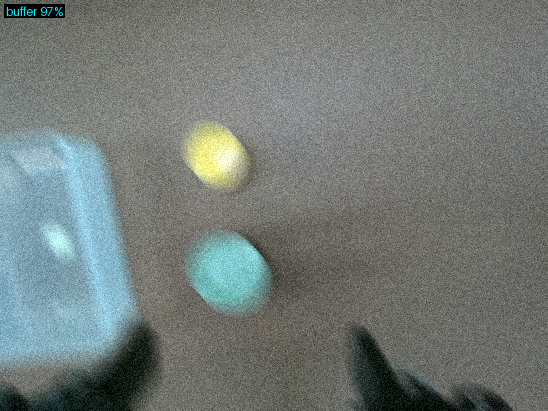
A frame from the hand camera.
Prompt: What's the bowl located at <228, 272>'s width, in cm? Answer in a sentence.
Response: In reality, the bowl located at <228, 272> is 12.6cm wide.

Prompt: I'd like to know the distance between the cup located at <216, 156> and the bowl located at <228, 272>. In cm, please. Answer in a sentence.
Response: Taking depth into account, the cup located at <216, 156> and the bowl located at <228, 272> are 19.9cm apart.

